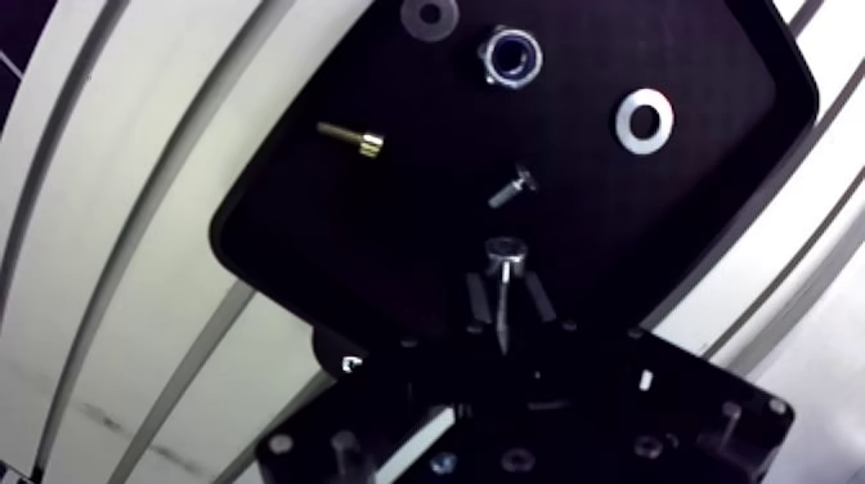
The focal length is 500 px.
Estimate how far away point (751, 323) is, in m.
0.21
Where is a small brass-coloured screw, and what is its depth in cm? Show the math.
Pixel: (352, 137)
Endpoints: (321, 133), (380, 148)
Span in pixels = √((380 − 321)² + (148 − 133)²) = 61 px
True span ≈ 1.9 cm
Depth = focal length × true span / span in pixels = 500 × 1.9 / 61 = 15.6 cm
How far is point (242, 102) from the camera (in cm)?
15.2
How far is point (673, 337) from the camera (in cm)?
21.2
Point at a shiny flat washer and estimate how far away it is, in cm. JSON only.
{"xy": [642, 120], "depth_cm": 15.9}
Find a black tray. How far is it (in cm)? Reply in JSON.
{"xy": [385, 245], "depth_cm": 17.4}
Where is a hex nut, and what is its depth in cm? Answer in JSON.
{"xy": [511, 57], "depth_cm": 14.3}
